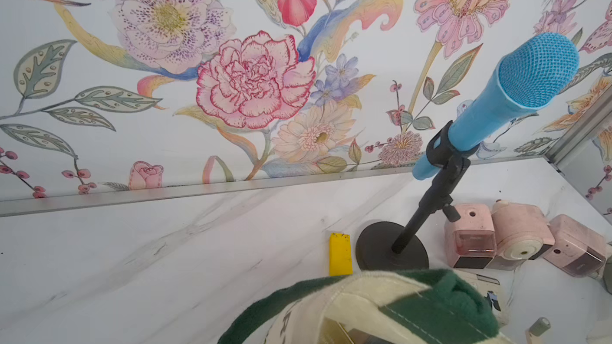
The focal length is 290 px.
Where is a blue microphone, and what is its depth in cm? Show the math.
Pixel: (532, 73)
Edge pixels: (494, 68), (526, 113)
Apparent size = √((526 − 494)² + (113 − 68)²) = 55 px
Actual size ≈ 4.1 cm
Distance = focal length × actual size / apparent size = 290 × 4.1 / 55 = 21.6 cm
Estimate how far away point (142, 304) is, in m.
0.34
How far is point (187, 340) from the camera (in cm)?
32.9
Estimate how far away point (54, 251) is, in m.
0.36
